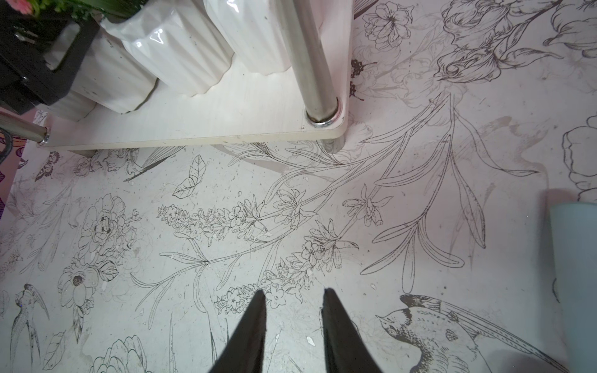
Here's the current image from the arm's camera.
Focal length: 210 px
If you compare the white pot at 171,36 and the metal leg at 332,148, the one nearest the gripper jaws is the metal leg.
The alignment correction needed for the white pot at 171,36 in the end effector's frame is 4.1 inches to the left and 4.4 inches up.
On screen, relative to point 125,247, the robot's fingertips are lower.
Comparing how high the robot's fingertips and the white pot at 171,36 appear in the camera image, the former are lower.
